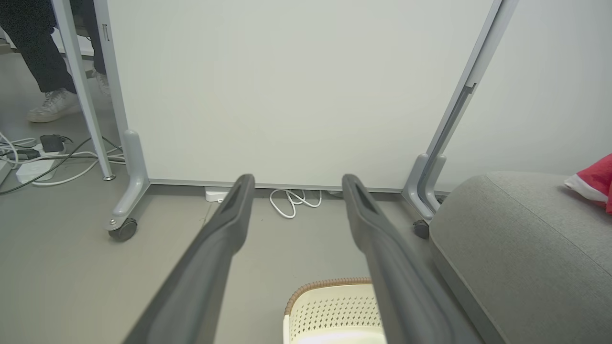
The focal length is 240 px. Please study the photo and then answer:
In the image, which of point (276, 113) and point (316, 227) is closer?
point (276, 113)

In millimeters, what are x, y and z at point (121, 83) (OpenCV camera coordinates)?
(-483, -210, 592)

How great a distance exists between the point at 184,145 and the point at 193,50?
275 mm

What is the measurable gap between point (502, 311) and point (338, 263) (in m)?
0.38

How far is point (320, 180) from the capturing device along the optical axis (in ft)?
2.79

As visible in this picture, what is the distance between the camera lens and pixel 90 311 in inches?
18.40

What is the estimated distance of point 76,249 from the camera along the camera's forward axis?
57.9 centimetres

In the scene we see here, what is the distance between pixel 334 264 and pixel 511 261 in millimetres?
410

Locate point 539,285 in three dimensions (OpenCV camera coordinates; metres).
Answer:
(0.405, 0.213, 0.383)

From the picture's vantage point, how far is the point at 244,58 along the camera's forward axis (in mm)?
606

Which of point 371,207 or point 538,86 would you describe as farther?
point 538,86

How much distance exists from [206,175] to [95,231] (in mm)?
336

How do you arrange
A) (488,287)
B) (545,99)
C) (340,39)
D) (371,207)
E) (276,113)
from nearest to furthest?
1. (371,207)
2. (488,287)
3. (340,39)
4. (276,113)
5. (545,99)

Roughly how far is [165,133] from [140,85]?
14.3cm

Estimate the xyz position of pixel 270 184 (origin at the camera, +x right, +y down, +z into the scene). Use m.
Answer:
(-0.127, 0.071, 0.828)

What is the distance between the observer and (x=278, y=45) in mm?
602

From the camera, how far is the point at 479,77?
72.4 centimetres

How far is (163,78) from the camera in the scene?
0.60 meters

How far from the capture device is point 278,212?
824 mm

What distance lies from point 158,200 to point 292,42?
0.66 meters

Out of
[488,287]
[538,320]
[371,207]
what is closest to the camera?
[371,207]

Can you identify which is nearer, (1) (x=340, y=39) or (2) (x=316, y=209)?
(1) (x=340, y=39)

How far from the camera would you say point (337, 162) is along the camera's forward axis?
2.695 ft
